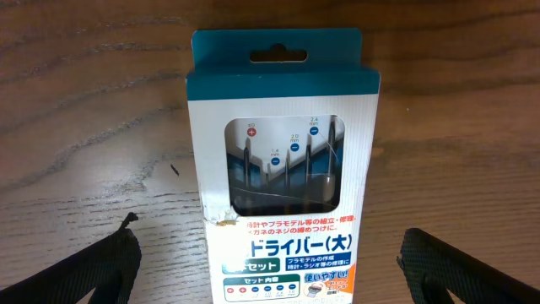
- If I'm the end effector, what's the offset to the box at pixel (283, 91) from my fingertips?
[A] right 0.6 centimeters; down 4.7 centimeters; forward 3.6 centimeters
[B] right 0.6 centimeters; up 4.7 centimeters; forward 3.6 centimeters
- B
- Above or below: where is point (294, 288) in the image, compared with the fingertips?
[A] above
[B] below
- B
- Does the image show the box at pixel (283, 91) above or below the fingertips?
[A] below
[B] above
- B
